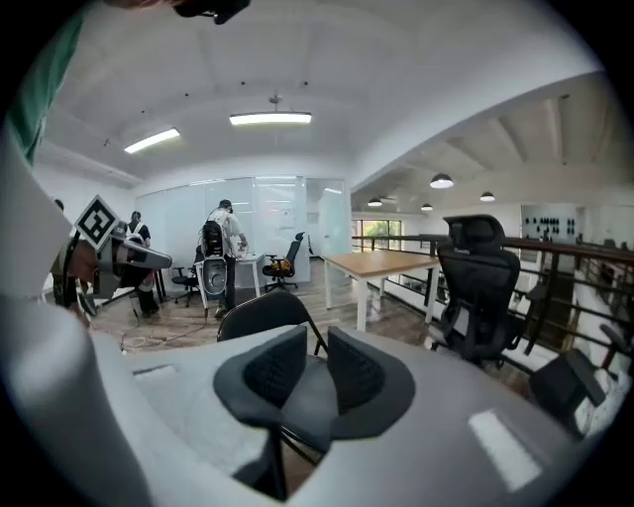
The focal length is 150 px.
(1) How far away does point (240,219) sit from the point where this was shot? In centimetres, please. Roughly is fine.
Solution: ~299 centimetres
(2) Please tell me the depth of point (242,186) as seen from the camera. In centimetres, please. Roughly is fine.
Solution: ~294 centimetres
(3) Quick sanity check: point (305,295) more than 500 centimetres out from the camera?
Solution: no
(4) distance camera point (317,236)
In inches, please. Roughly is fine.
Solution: ~191 inches
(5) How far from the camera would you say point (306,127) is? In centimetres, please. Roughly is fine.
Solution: ~290 centimetres
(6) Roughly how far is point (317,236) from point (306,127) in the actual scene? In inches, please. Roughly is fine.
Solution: ~123 inches
